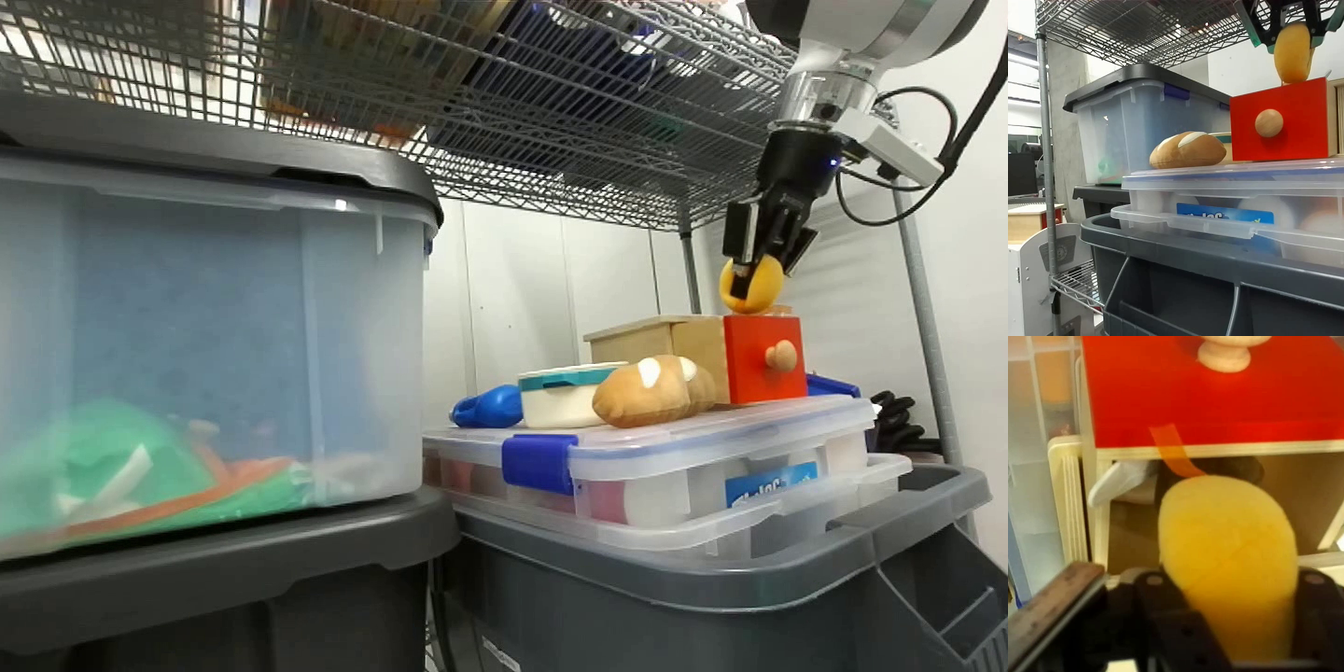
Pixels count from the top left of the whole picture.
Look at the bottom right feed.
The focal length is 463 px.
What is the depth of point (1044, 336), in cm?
22.9
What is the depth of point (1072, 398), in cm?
25.9
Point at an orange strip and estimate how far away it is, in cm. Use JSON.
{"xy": [1177, 451], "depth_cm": 16.6}
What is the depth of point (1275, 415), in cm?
16.9
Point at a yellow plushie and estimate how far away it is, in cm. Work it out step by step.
Location: (1228, 551)
Edge pixels: (1159, 547), (1295, 538)
Apparent size = √((1295 − 1159)² + (547 − 538)²) = 136 px
Real size ≈ 4.0 cm
Depth = focal length × real size / apparent size = 463 × 4.0 / 136 = 13.6 cm
